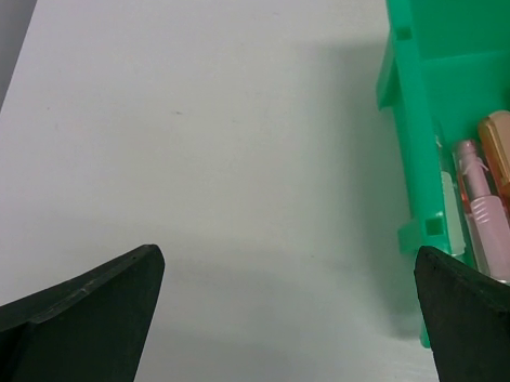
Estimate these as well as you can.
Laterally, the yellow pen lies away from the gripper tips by 4.8 inches right.
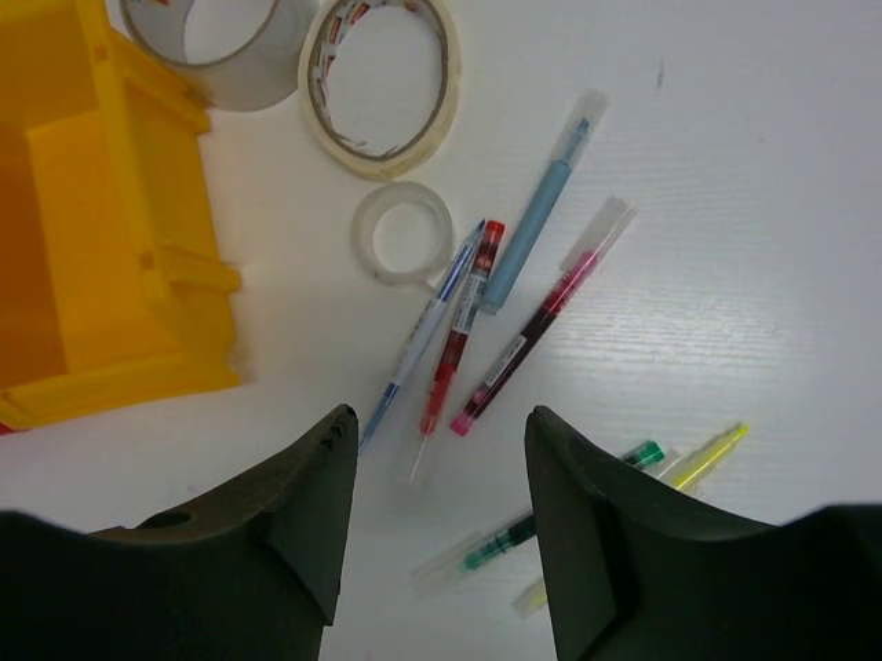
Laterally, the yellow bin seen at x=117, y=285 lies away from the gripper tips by 7.0 inches left.
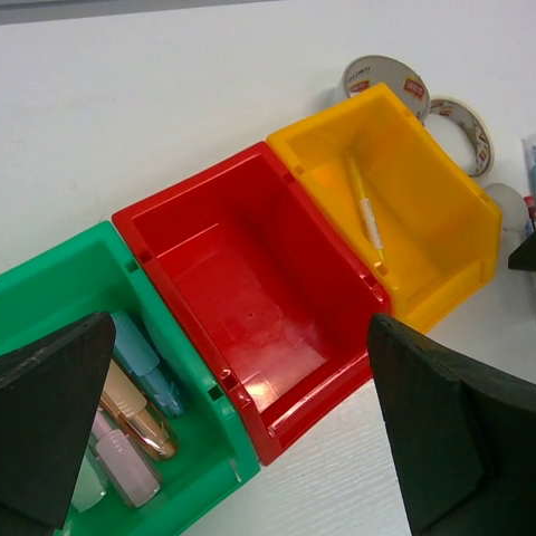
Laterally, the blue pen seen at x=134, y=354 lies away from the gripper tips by 3.0 inches left.
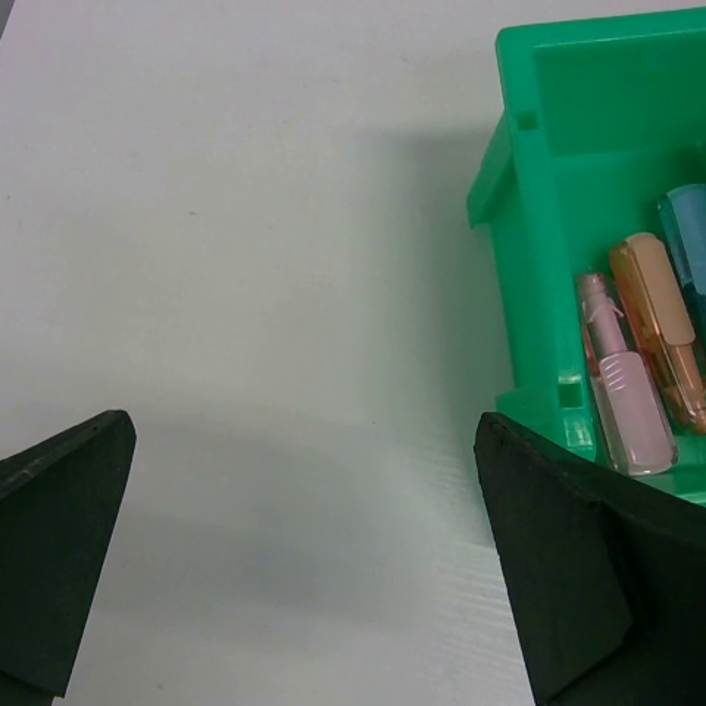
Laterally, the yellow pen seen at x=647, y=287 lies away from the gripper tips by 5.4 inches right.
